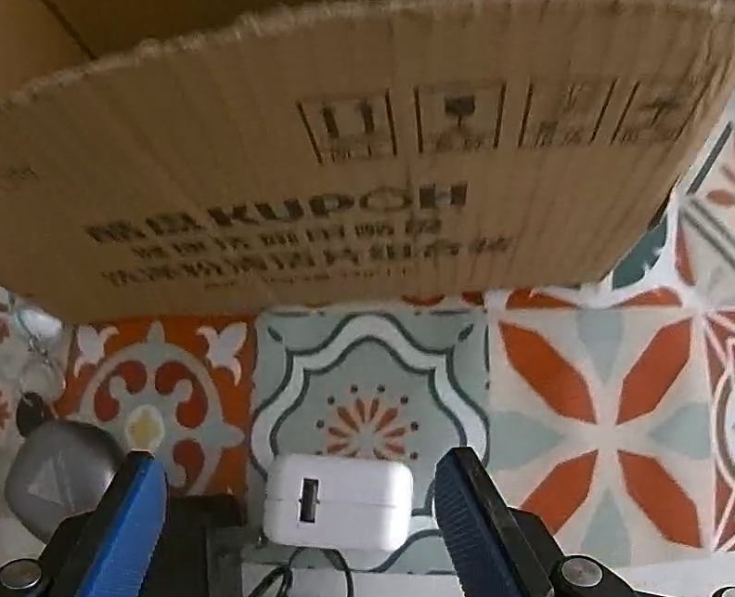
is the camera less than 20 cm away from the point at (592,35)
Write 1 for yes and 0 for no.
1
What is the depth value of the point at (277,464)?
16.9 cm from the camera.
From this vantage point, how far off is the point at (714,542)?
17.9 cm from the camera.
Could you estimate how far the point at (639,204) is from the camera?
I'd estimate 14.4 cm.
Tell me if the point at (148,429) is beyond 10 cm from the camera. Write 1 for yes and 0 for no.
1
